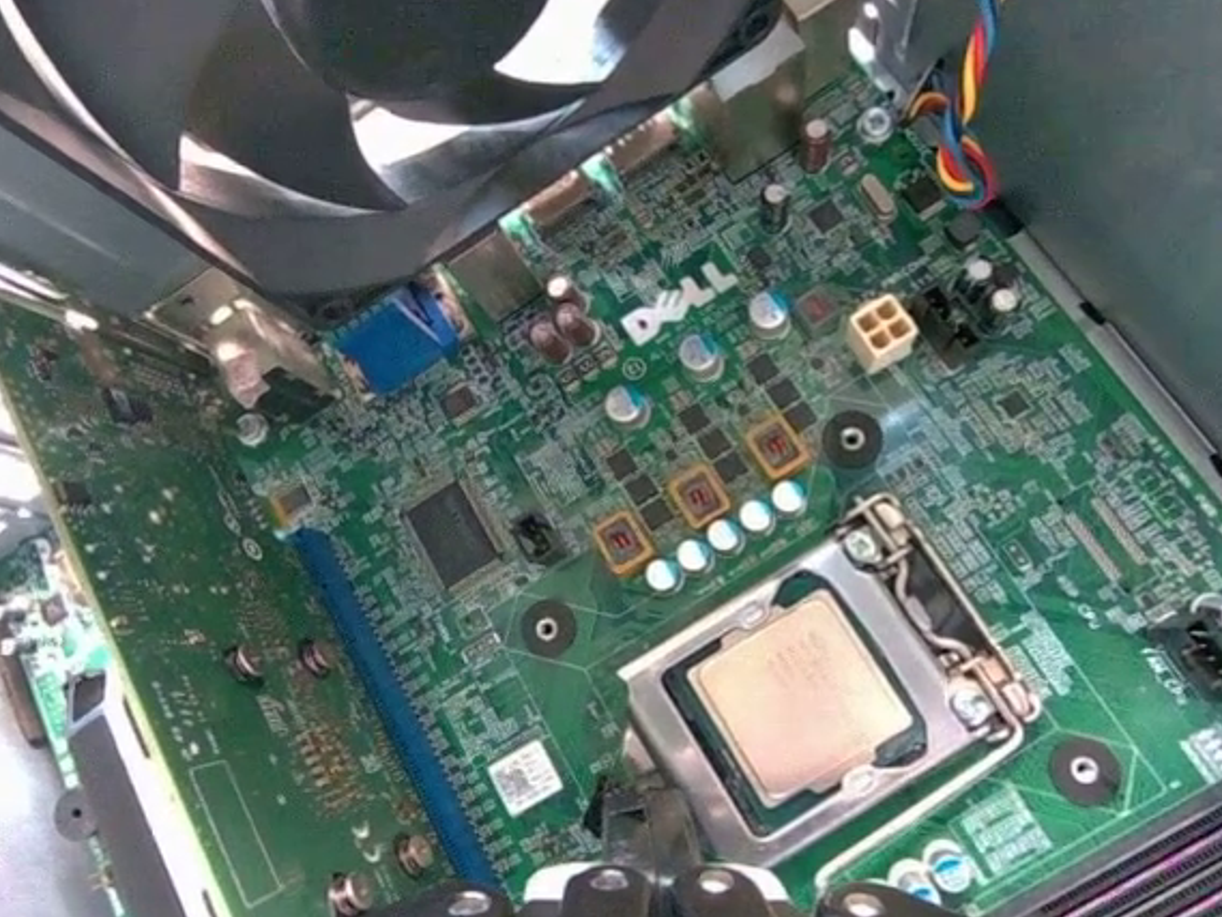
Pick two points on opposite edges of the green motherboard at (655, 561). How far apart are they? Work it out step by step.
Physical span ≈ 19.1 cm
Opposite edges: (132, 695), (1162, 433)
Apparent span = √((1162 − 132)² + (695 − 433)²) = 1063 px
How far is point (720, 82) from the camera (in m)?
0.169
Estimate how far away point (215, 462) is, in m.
0.180
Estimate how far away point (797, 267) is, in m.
0.189
